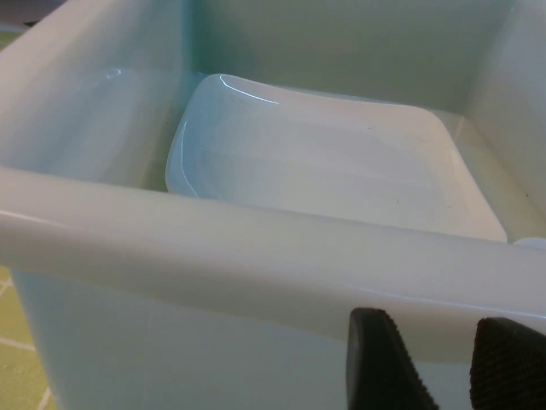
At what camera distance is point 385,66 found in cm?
55.2

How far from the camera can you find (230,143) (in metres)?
0.416

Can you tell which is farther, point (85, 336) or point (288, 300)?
point (85, 336)

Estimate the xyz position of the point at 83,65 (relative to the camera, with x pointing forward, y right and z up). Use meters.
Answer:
(0.234, -0.087, 0.064)

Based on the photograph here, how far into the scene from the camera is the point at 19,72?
0.632ft

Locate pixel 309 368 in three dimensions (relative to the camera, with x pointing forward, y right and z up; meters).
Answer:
(0.178, 0.012, -0.057)

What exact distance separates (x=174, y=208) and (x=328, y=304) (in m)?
0.049

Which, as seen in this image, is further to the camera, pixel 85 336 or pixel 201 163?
pixel 201 163

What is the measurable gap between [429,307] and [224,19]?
46.0 centimetres

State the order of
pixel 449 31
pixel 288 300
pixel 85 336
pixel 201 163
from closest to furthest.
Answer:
pixel 288 300 → pixel 85 336 → pixel 201 163 → pixel 449 31

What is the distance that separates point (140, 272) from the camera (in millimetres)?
130

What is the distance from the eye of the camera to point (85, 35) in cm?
23.8

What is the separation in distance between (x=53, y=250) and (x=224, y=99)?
367 mm

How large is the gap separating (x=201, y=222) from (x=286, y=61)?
445mm

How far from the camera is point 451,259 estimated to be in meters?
0.140

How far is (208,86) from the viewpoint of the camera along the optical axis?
1.566 feet

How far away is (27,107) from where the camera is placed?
18.3 centimetres

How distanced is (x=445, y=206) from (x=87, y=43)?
273mm

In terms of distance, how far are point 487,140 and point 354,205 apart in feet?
0.697

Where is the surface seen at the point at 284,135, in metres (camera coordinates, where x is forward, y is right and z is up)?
(0.444, 0.009, 0.060)

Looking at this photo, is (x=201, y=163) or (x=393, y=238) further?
(x=201, y=163)

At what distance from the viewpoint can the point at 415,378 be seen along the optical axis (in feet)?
0.284

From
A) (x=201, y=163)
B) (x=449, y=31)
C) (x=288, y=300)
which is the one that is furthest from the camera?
(x=449, y=31)
